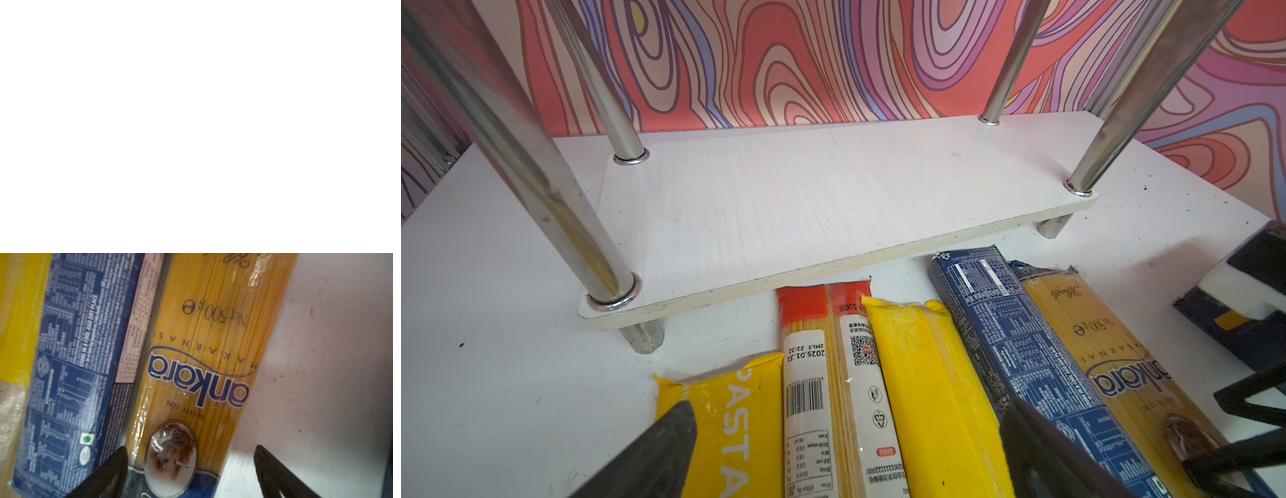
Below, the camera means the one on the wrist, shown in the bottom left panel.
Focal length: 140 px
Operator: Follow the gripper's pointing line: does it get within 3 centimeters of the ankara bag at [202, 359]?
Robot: no
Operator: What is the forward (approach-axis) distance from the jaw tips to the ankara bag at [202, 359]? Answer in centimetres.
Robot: 2.7
